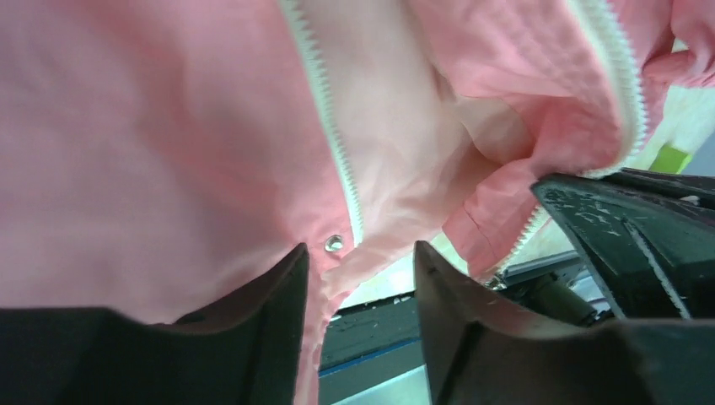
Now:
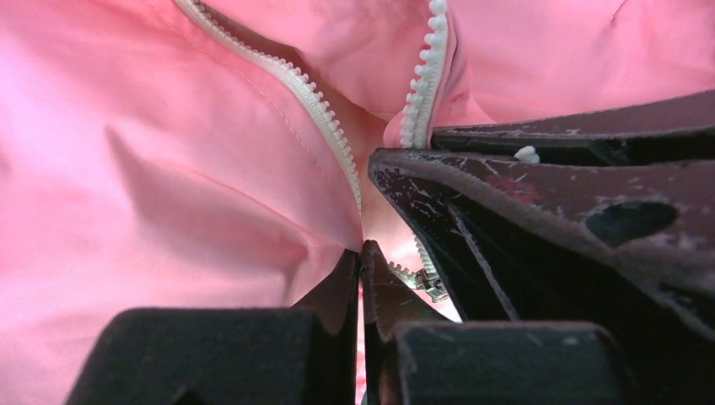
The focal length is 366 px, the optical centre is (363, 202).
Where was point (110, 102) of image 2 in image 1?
out of view
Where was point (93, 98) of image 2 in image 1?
out of view
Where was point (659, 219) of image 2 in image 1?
out of view
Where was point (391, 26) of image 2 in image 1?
out of view
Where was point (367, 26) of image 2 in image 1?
out of view
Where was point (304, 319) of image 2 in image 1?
on the gripper
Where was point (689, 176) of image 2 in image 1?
out of view
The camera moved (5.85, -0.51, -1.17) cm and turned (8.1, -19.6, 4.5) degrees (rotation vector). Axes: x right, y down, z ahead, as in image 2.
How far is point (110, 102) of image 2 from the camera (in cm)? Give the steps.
Same point in image 1: out of view, so can't triangulate
Depth by eye ≈ 10.9 cm
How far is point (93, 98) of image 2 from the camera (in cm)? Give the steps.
Same point in image 1: out of view, so can't triangulate
Depth by eye ≈ 10.8 cm
